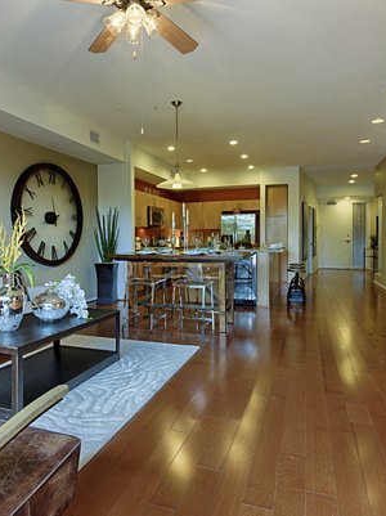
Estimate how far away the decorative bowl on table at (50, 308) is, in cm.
313.9
